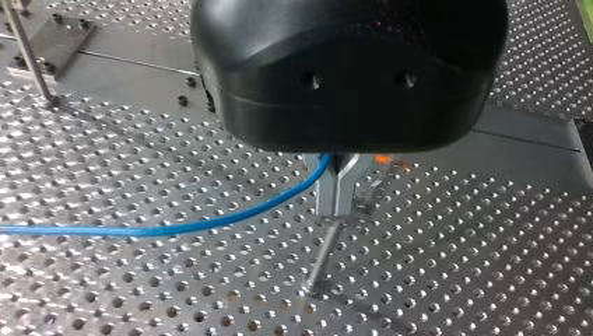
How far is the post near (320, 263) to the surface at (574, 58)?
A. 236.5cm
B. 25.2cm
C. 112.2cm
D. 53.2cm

D

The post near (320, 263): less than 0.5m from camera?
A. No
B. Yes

B

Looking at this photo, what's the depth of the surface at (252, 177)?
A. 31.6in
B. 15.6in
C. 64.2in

B

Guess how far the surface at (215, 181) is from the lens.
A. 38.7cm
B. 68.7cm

A

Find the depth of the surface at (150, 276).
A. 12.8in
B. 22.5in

A

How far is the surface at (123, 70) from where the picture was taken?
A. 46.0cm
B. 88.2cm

A

